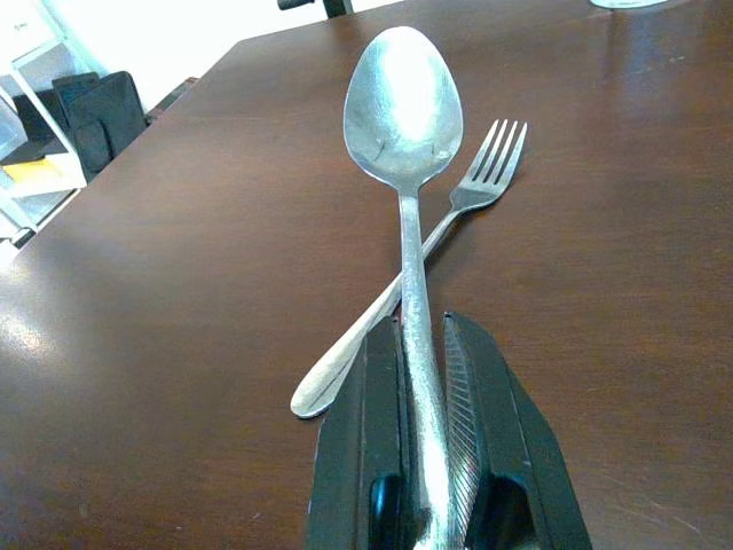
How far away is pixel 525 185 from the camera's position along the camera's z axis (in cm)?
19.8

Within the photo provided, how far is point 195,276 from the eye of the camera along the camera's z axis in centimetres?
22.6

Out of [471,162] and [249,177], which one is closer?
[471,162]

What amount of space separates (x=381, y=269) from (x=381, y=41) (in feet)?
0.276

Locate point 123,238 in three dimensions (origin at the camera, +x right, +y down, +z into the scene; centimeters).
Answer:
(-14.7, -1.8, 27.9)

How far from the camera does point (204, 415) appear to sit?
0.535 ft

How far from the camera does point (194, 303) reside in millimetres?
212

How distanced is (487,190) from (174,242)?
0.554 ft

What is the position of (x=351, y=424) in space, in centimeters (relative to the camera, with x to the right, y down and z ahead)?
(-0.3, 2.5, 7.6)

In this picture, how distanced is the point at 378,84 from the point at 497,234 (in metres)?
0.072

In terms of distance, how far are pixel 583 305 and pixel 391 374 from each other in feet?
0.304

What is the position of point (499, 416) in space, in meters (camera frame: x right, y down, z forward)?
(0.021, 0.024, 0.075)

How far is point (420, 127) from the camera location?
17.0 cm

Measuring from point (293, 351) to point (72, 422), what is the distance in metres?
0.094

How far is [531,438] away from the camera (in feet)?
0.237

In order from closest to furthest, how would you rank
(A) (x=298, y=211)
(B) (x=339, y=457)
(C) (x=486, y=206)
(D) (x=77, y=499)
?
1. (B) (x=339, y=457)
2. (D) (x=77, y=499)
3. (C) (x=486, y=206)
4. (A) (x=298, y=211)

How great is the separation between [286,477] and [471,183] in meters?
0.141

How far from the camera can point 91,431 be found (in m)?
0.175

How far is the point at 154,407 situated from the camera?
0.570 feet

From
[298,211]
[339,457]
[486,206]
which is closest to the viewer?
[339,457]

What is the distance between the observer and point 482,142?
0.230 m

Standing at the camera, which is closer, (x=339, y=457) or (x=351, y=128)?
(x=339, y=457)
